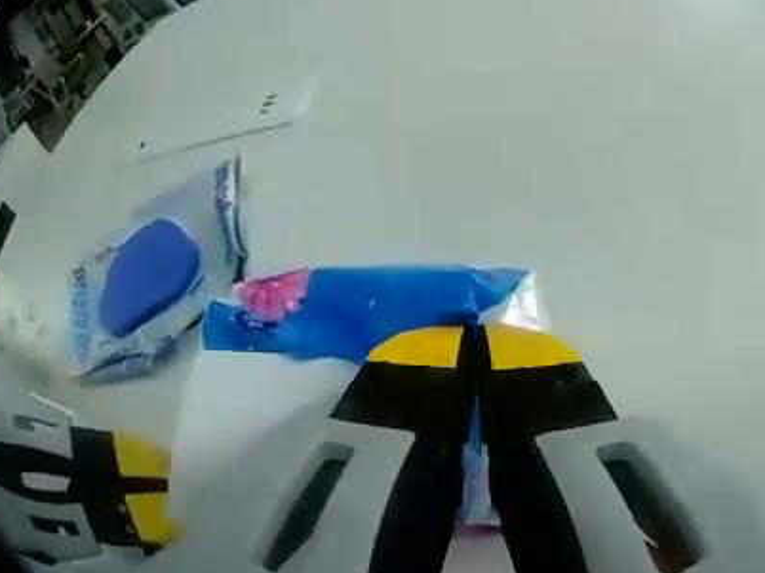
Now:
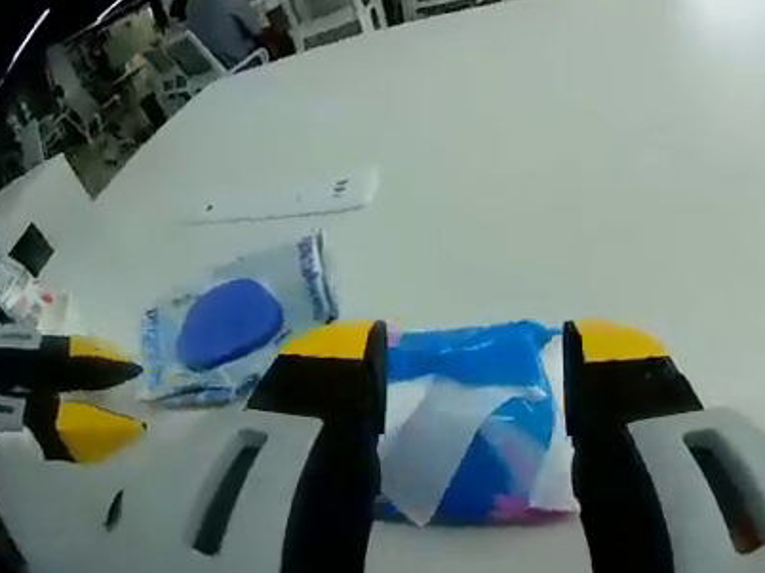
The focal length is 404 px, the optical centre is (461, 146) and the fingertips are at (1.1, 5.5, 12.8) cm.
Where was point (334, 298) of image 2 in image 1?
[243, 231]
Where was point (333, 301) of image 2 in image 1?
[242, 236]
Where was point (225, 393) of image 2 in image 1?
[143, 360]
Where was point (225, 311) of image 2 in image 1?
[143, 261]
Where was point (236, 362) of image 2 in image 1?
[152, 322]
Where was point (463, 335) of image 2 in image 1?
[384, 282]
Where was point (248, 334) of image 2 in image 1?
[164, 286]
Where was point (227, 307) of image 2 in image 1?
[145, 256]
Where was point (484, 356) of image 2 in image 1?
[410, 307]
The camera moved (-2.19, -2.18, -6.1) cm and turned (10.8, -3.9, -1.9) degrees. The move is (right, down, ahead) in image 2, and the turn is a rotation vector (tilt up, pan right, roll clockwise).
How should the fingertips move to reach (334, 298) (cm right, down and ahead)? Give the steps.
Same point in image 1: (243, 231)
Lens distortion: too large to triangulate
Depth by eye ≈ 26.4 cm
Right of the camera ≈ -9.1 cm
Down from the camera ≈ 10.8 cm
Offset = (right, down, depth) - fingertips = (-9.1, 10.8, 26.4) - (1.1, 5.5, 12.8) = (-10.2, 5.3, 13.6) cm
Would closing now pinch that exact spot? no
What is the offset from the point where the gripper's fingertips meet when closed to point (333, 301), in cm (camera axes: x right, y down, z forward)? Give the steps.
Same point in image 1: (242, 236)
Lens distortion: too large to triangulate
Depth by eye ≈ 26.3 cm
Right of the camera ≈ -9.1 cm
Down from the camera ≈ 11.1 cm
Offset = (right, down, depth) - fingertips = (-9.1, 11.1, 26.3) - (1.1, 5.5, 12.8) = (-10.2, 5.6, 13.5) cm
Would closing now pinch that exact spot? no
